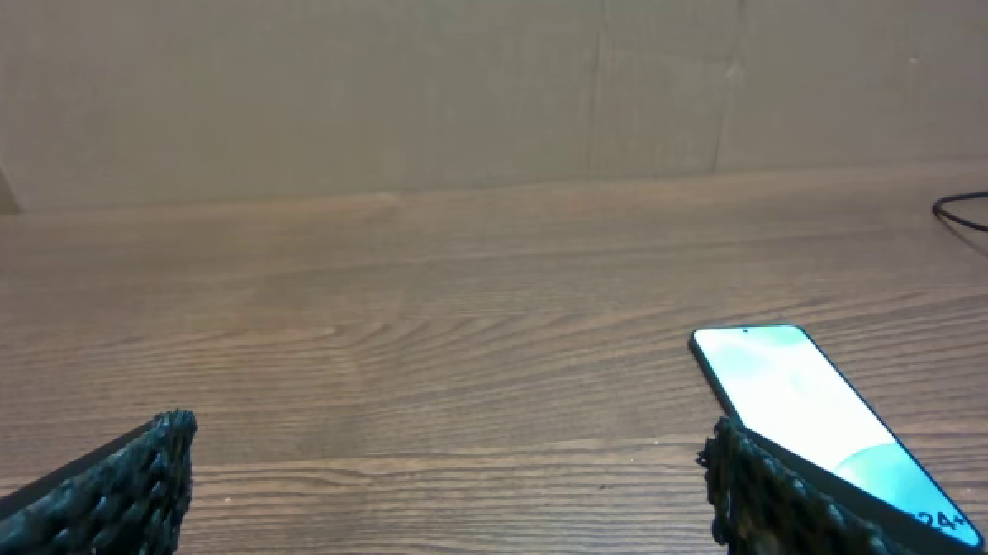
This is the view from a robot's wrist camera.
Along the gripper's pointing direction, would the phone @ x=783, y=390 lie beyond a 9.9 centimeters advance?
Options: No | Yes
Yes
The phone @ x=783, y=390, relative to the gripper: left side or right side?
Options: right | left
right
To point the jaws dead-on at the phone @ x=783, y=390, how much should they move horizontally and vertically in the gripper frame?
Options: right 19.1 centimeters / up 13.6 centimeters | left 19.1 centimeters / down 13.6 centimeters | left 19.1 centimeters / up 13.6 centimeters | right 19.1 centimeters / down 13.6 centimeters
right 19.1 centimeters / down 13.6 centimeters
